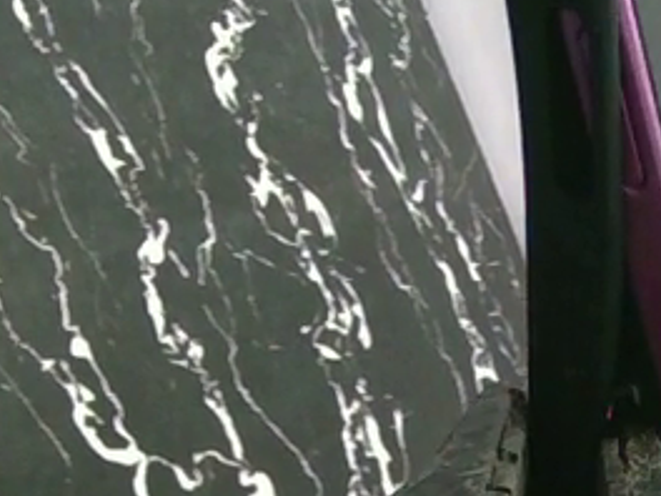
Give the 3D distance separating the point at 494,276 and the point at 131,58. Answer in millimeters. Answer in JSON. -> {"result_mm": 287}
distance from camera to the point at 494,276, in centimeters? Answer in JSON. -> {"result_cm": 65.5}
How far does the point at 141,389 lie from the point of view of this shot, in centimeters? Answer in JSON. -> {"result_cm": 38.8}
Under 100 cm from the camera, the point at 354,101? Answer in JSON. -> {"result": true}
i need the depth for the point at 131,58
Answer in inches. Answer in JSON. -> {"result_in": 17.5}
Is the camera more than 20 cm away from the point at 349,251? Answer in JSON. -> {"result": true}
